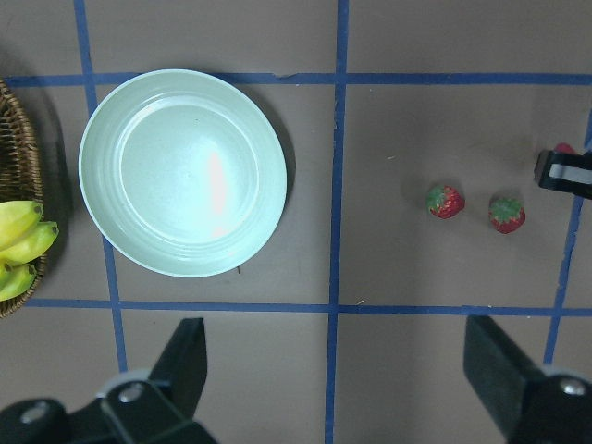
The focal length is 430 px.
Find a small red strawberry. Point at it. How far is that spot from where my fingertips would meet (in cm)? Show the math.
Where the fingertips would meet: pixel (334, 325), depth ≈ 15.9 cm
Small red strawberry: pixel (445, 201), depth ≈ 40.3 cm
Forward = object depth − fingertip depth = 40.3 − 15.9 = 24.4 cm
Right of the fingertips ≈ 12.0 cm
Down from the fingertips ≈ -5.7 cm
Distance = √(forward² + right² + down²) = √(24.4² + 12.0² + (-5.7)²) = 27.8 cm
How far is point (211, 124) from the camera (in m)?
0.412
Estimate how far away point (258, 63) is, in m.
0.402
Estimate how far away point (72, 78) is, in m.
0.411
